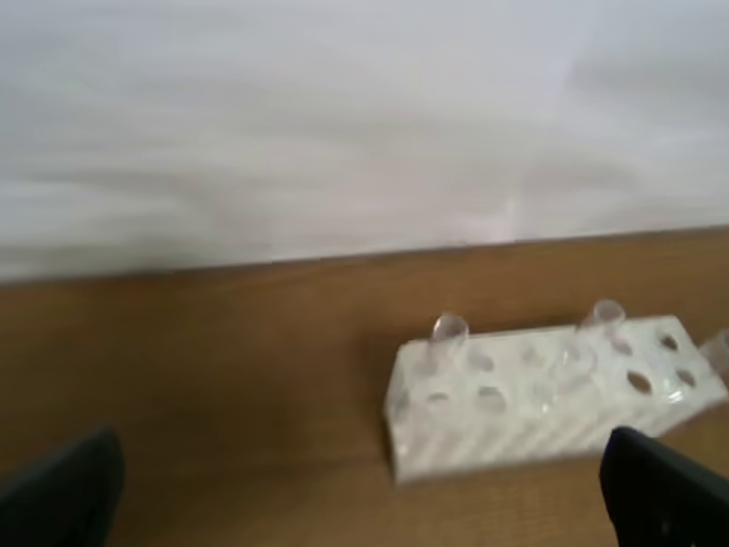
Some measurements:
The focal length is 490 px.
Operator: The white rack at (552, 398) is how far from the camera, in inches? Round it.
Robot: about 11 in
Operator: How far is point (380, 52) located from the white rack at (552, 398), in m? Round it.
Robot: about 0.22 m
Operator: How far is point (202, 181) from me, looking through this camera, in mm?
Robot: about 349 mm
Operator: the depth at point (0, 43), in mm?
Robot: about 257 mm
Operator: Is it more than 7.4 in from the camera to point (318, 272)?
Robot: yes
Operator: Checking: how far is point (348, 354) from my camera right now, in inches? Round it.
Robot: about 15 in
